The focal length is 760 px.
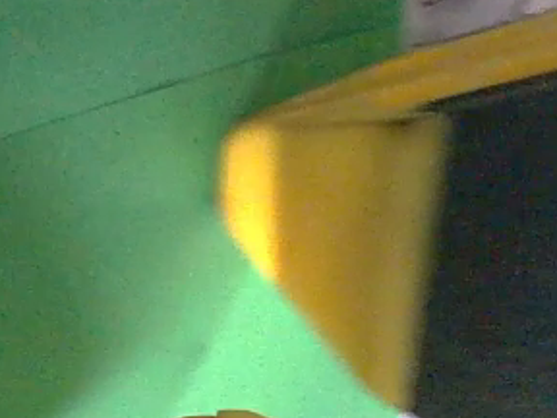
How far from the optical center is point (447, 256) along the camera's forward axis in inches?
3.17

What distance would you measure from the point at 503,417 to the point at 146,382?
5.4cm

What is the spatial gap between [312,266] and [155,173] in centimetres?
2.6

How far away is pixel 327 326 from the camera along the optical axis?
0.094 meters

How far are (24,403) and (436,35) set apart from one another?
8.9cm

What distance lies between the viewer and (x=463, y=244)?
0.079 m

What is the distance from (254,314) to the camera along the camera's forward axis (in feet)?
0.411

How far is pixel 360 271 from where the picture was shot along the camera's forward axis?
0.086m

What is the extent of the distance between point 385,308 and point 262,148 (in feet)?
0.090

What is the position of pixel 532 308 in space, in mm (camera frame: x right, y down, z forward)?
(26, 10, 80)

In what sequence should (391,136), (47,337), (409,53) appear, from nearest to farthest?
(391,136), (47,337), (409,53)

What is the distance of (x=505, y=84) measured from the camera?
7.9cm

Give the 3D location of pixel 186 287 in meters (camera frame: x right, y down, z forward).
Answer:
(-0.014, 0.012, 0.114)

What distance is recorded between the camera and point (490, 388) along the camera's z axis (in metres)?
0.084

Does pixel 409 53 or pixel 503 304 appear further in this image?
pixel 409 53

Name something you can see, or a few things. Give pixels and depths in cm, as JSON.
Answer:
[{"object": "sheet", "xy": [26, 22], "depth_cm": 8.5}]

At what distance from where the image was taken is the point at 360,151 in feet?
0.271

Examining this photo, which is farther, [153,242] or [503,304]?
[153,242]
